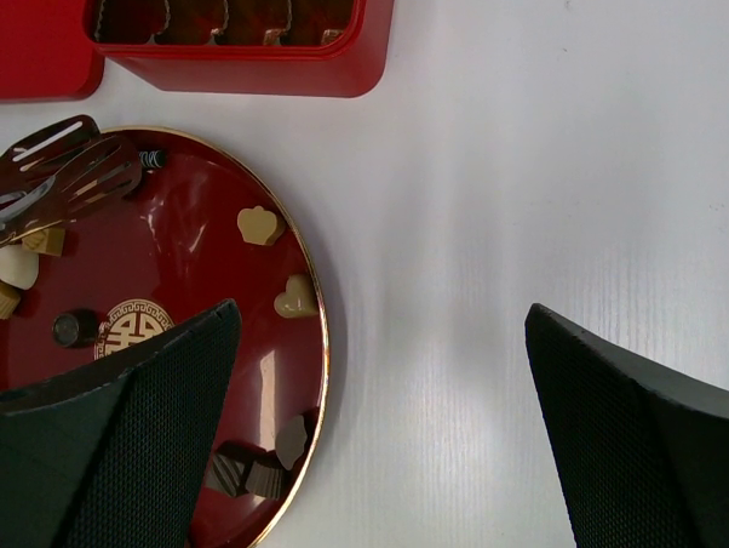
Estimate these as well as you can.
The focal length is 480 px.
Sideways bump of the gold emblem with the gripper: trailing edge is right or left, camera view?
Right
If I nudge the lid horizontally to increase its separation from the gripper, does it move right or left?
Left
